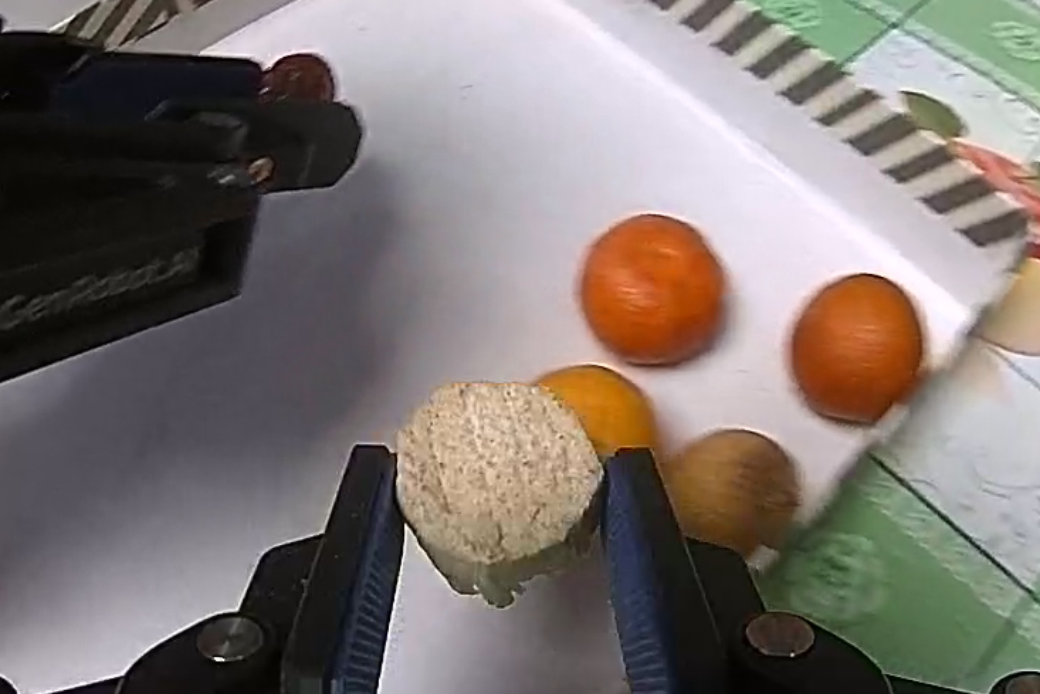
Q1. Would a 20 millimeters slot accommodate the orange seen at <650, 273> widthwise? Return a boolean.
A1. False

Q2. Which one is less deep in the scene, the beige crumbly block seen at <491, 464> or the orange seen at <650, 273>? Use a full sentence.
A2. Out of the beige crumbly block seen at <491, 464> and the orange seen at <650, 273>, closest to the camera is the beige crumbly block.

Q3. What's the grasp width for the beige crumbly block seen at <491, 464>? Use a full sentence.
A3. The estimated width of the beige crumbly block seen at <491, 464> is 26 millimeters.

Q4. How far apart, point to point, are the orange seen at <650, 273> and the beige crumbly block seen at <491, 464>? Use a full sentence.
A4. Taking depth into account, the orange seen at <650, 273> and the beige crumbly block seen at <491, 464> are 79 millimeters apart.

